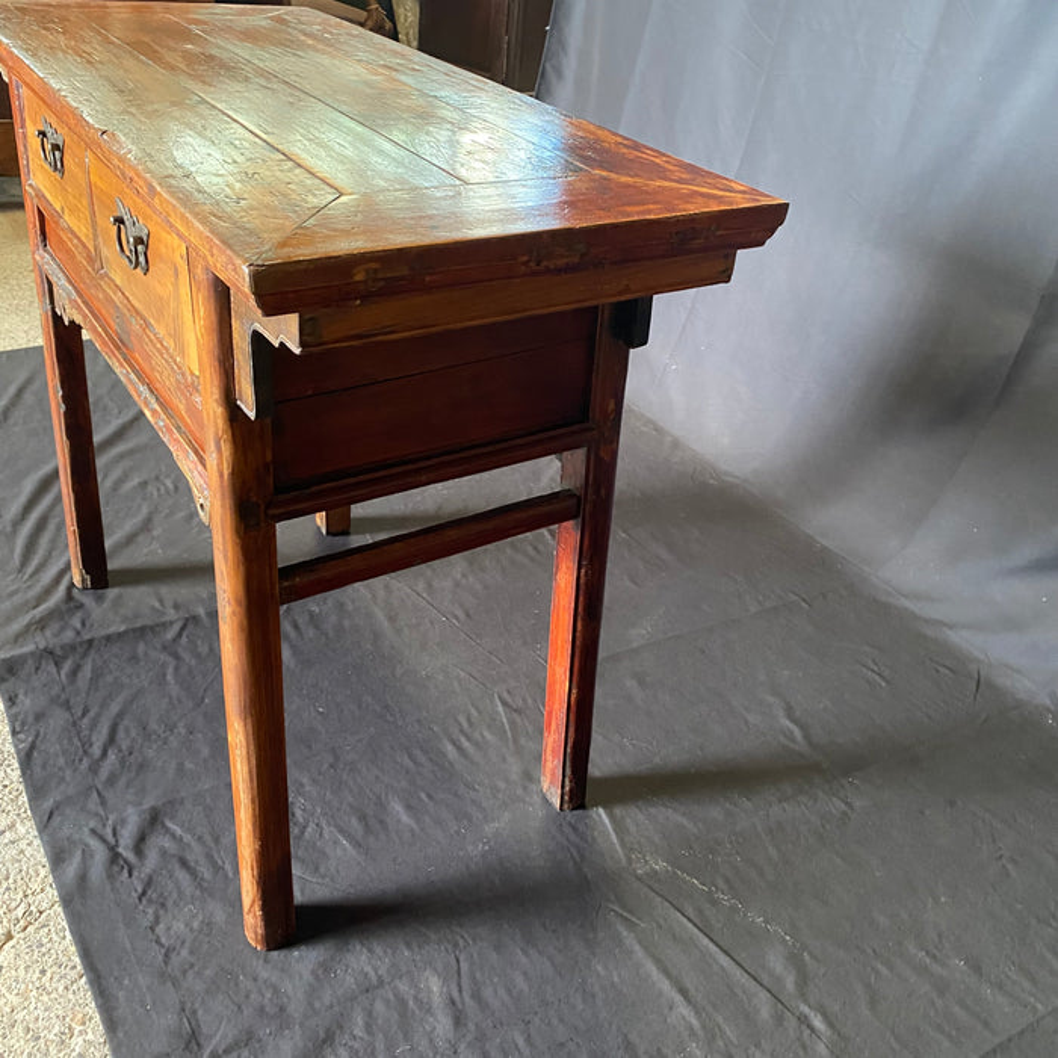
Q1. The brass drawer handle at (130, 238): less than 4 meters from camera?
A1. Yes

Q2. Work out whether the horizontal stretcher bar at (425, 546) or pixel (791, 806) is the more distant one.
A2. pixel (791, 806)

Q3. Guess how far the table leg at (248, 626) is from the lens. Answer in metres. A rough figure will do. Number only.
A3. 1.9

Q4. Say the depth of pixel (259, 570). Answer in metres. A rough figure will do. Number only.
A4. 1.8

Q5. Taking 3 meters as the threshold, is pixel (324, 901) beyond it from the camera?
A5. No

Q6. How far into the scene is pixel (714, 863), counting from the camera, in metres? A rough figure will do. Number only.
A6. 2.3

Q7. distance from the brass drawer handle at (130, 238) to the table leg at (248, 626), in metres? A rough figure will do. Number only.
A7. 0.5

